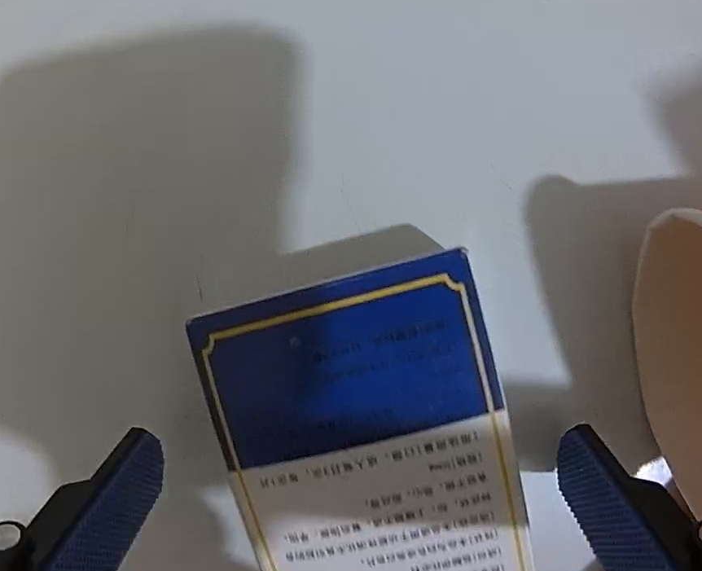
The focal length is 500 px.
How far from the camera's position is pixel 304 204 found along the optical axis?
11.8 centimetres

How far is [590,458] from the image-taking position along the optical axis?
92 millimetres

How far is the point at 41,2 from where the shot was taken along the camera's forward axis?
0.126 metres

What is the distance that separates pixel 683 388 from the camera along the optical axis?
9.2 centimetres

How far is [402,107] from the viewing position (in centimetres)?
11.7

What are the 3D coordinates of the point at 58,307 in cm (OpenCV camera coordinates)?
(-8.2, 0.6, 12.3)

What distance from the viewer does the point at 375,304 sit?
9.7 centimetres

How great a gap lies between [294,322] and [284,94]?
60mm

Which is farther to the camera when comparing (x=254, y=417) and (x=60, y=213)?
(x=60, y=213)

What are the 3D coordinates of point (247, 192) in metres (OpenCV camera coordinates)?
(-0.025, -0.023, 0.119)

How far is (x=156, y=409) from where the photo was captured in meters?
0.121

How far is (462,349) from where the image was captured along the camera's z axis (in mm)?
95

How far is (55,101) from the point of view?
12.4 centimetres

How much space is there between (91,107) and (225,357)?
85 millimetres

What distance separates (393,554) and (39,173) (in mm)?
138

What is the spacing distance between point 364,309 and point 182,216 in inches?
2.18

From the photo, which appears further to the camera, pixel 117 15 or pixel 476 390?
pixel 117 15

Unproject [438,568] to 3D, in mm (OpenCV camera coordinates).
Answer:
(19, 62, 96)

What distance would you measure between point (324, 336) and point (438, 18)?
0.285 ft

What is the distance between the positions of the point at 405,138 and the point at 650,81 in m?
0.072

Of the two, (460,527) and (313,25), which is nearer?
(460,527)
